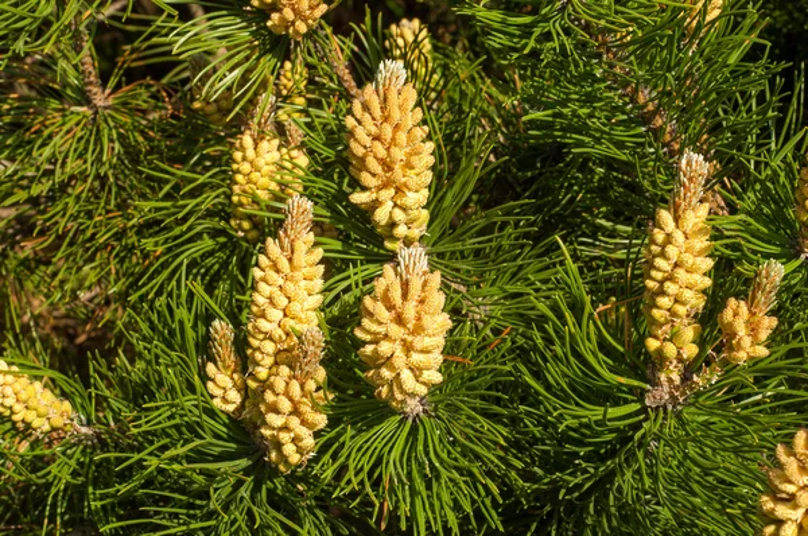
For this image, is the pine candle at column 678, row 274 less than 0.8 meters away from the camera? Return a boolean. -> True
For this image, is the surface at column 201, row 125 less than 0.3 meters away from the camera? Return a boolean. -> False
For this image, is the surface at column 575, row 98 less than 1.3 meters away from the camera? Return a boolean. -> True
